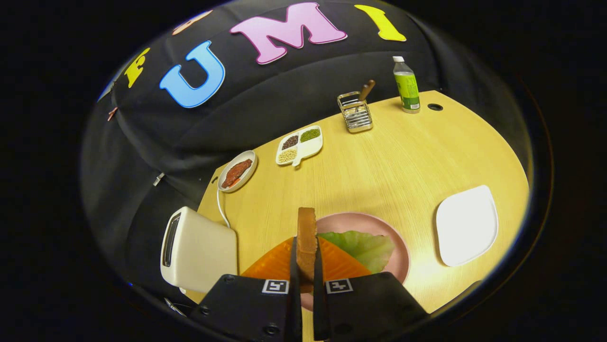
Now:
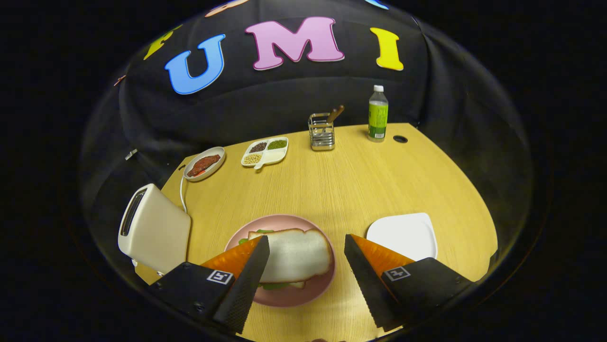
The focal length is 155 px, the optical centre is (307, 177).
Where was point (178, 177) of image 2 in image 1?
[213, 191]
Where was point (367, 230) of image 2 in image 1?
[435, 213]
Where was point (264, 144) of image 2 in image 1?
[296, 137]
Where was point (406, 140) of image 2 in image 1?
[441, 108]
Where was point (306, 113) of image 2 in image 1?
[330, 96]
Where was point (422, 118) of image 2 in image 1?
[443, 85]
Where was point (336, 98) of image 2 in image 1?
[355, 76]
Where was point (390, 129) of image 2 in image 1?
[422, 98]
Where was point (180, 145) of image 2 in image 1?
[208, 158]
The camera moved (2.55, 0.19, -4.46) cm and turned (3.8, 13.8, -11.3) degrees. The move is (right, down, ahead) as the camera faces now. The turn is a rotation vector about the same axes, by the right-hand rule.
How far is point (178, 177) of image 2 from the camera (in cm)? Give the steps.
Match in image 1: (213, 191)
Lens distortion: too large to triangulate
Depth by eye ≈ 53.9 cm
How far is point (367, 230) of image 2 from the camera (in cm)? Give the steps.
Match in image 1: (435, 213)
Lens distortion: too large to triangulate
Depth by eye ≈ 25.3 cm
